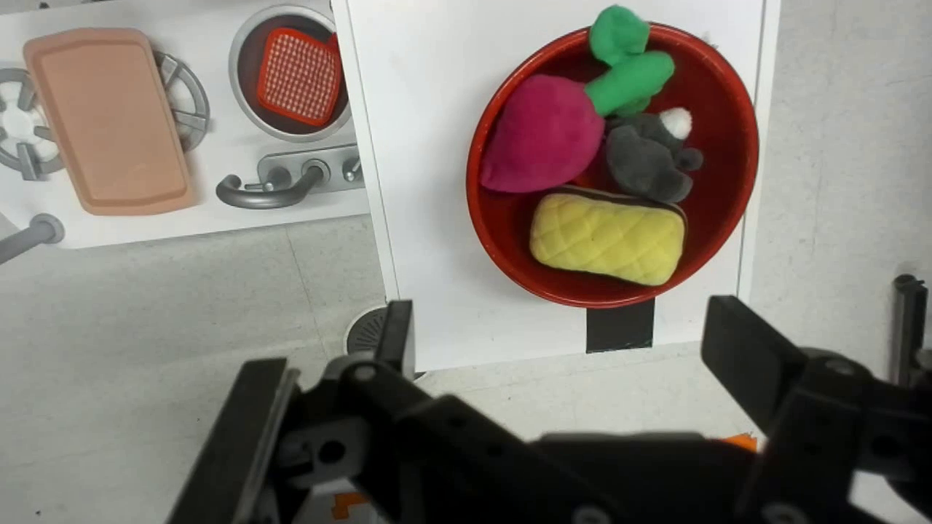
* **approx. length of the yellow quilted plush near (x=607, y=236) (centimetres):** 8
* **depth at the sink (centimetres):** 66
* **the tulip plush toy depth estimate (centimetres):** 28
